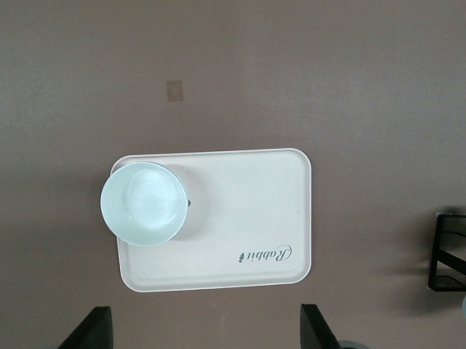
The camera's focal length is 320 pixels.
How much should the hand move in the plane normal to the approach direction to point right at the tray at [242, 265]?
It's 3.3 centimetres to the right and 9.1 centimetres down in the gripper's frame.
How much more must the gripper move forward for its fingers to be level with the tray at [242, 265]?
35.0 centimetres ahead.
